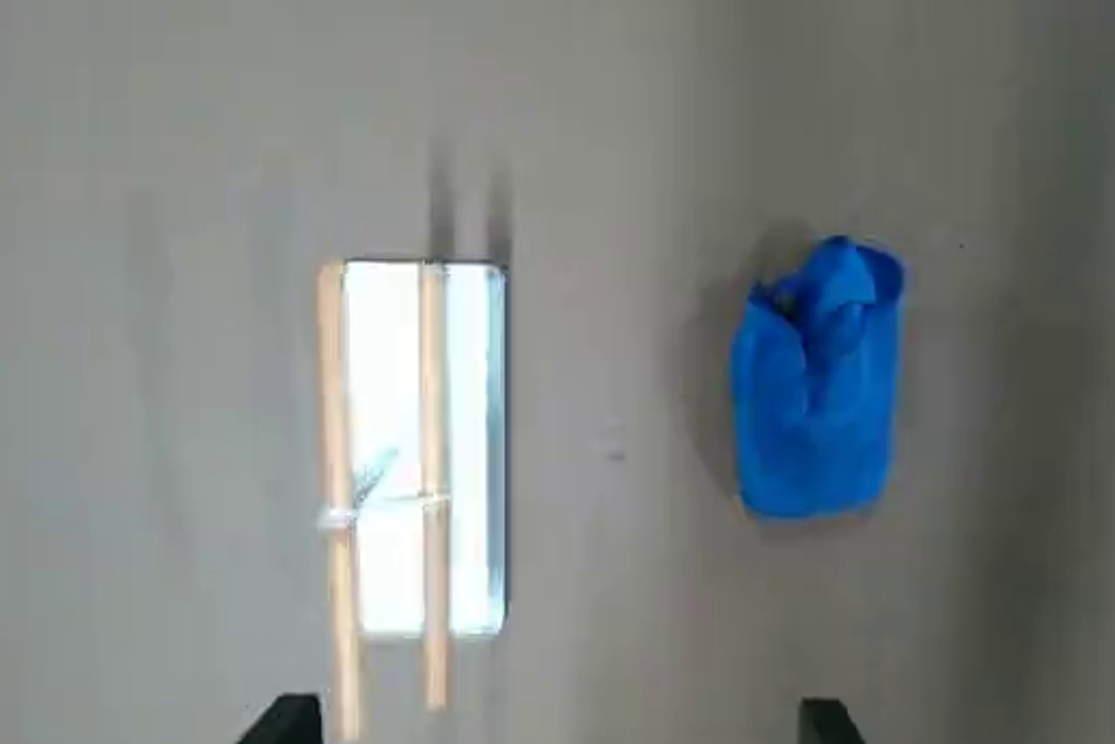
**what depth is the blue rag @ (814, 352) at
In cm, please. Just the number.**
50.4

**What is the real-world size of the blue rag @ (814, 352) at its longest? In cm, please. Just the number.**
17.1

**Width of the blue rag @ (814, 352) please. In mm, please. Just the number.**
98

